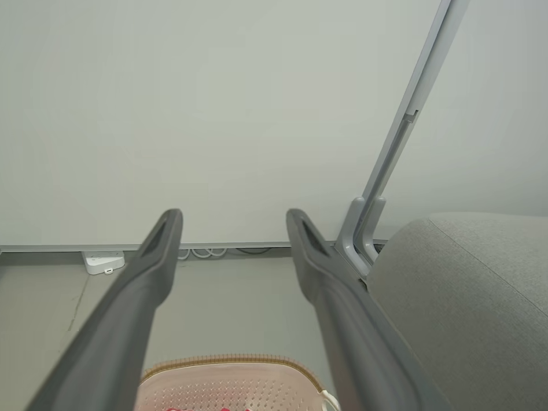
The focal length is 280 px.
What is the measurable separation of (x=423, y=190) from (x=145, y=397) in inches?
35.79

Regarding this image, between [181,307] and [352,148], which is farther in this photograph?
[352,148]

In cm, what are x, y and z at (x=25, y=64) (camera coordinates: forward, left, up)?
(43.1, 43.3, 24.7)

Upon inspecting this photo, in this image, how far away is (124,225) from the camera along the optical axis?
657mm

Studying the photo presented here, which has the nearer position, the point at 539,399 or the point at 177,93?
the point at 539,399

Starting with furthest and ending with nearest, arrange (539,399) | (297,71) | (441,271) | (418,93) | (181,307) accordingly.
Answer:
1. (418,93)
2. (181,307)
3. (297,71)
4. (441,271)
5. (539,399)

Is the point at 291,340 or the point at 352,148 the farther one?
the point at 352,148

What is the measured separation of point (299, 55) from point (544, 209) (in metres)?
1.251

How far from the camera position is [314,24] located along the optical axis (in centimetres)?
56.4

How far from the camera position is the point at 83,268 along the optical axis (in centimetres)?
68.5

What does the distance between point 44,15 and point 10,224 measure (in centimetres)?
44.7

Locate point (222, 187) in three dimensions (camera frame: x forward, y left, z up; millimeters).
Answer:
(691, 128, 44)

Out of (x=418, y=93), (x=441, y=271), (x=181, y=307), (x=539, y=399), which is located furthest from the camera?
(x=418, y=93)

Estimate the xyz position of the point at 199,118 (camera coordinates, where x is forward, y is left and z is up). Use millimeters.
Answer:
(584, 159, 186)

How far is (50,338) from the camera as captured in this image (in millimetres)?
518

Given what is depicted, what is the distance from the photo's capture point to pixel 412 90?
0.721 meters

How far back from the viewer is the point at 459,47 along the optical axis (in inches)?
27.53

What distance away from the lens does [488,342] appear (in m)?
0.439

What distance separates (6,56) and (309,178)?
2.213 feet

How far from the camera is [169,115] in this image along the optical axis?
55.9 cm

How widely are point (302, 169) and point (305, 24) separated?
0.326 m

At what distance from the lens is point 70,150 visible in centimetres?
52.9

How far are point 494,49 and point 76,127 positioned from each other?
0.999 metres
